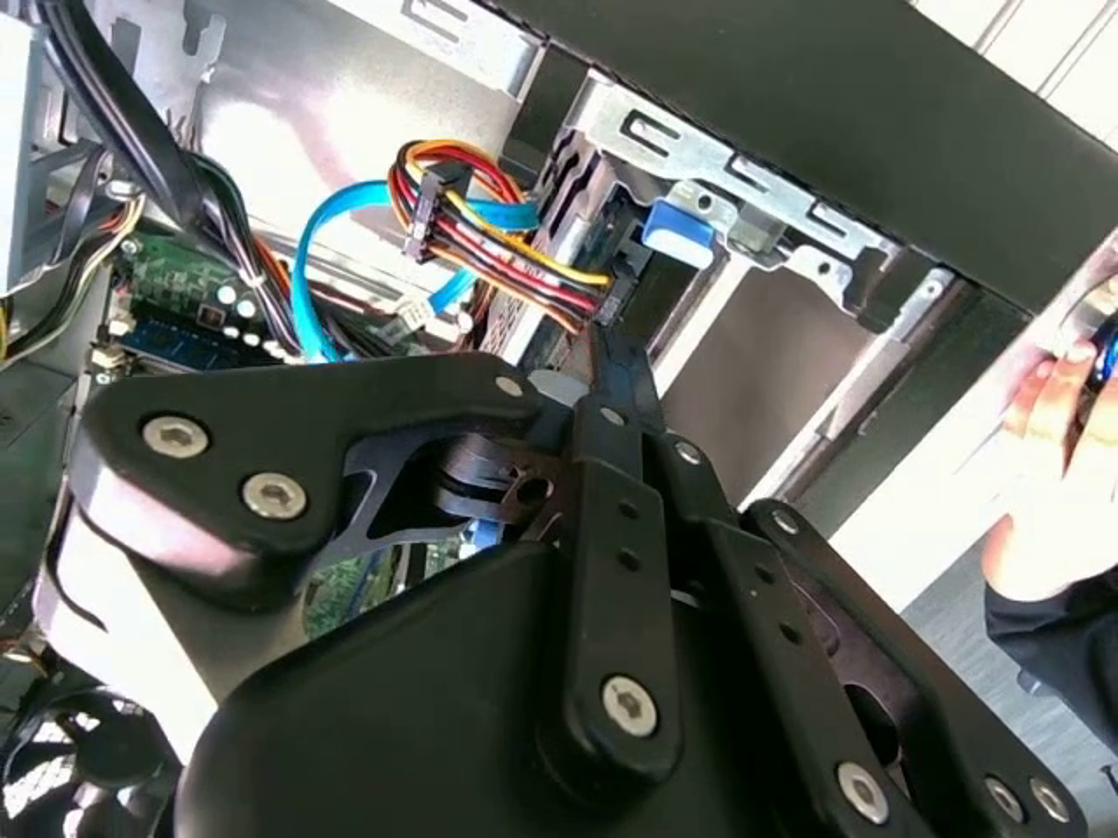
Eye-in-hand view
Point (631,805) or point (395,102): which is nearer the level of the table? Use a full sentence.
Of point (631,805) and point (395,102), point (395,102) is lower.
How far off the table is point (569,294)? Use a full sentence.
Measured up from the table, point (569,294) is at 15.9 cm.
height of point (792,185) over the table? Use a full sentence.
Relative to the table, the height of point (792,185) is 16.8 cm.
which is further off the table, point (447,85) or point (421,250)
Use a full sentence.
Of point (447,85) and point (421,250), point (421,250) is higher.
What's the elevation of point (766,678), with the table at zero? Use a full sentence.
Point (766,678) is 26.9 cm above the table.
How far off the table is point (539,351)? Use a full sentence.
Measured up from the table, point (539,351) is at 14.5 cm.
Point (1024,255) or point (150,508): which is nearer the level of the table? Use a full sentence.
Of point (1024,255) and point (150,508), point (1024,255) is lower.
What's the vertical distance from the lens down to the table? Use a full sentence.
The lens's height over the table is 31.5 cm.
